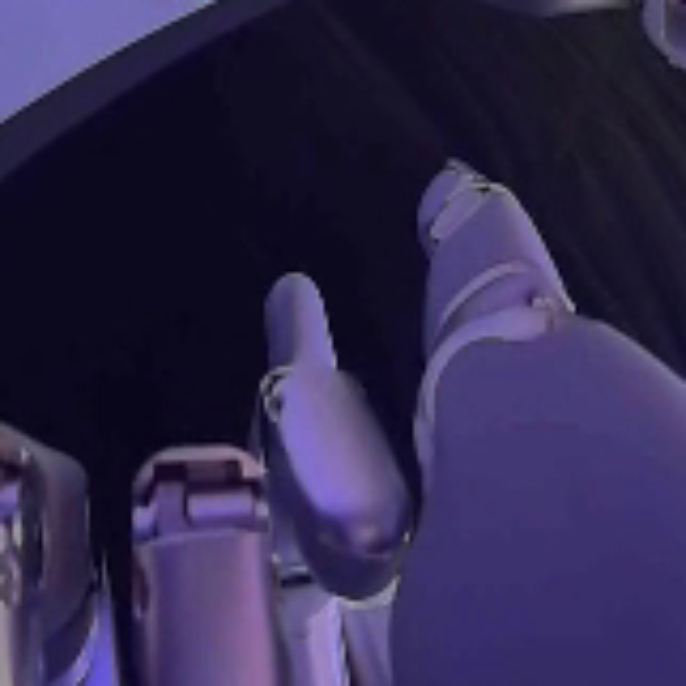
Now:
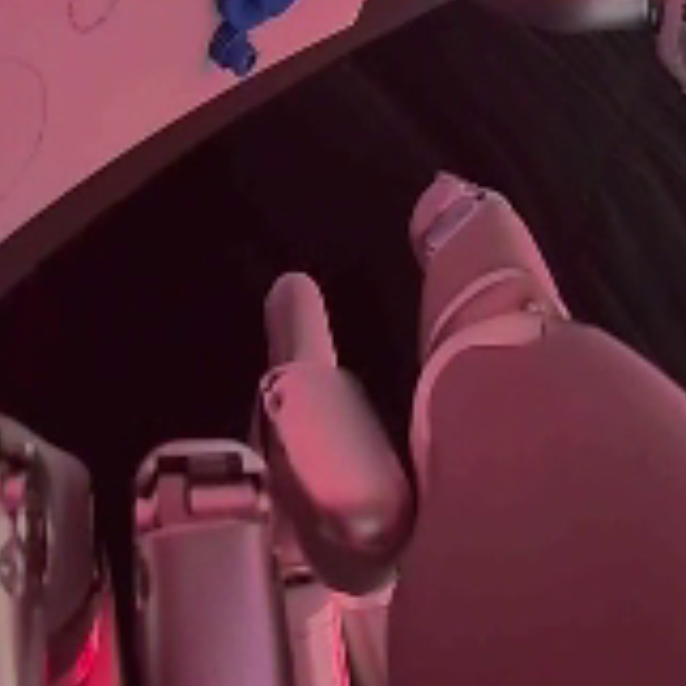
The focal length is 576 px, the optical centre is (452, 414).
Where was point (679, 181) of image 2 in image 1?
[656, 145]
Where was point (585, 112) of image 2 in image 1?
[563, 70]
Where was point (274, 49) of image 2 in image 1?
out of view
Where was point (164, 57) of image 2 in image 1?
out of view
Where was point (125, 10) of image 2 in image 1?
out of view
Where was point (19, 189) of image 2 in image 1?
out of view
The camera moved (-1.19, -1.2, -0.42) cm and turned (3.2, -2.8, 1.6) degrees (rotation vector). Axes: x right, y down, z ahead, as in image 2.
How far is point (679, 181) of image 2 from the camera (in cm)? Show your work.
Match in image 1: (656, 145)
Lens distortion: too large to triangulate
Depth by eye ≈ 148.7 cm
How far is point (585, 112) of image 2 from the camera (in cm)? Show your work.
Match in image 1: (563, 70)
Lens distortion: too large to triangulate
Depth by eye ≈ 120.4 cm
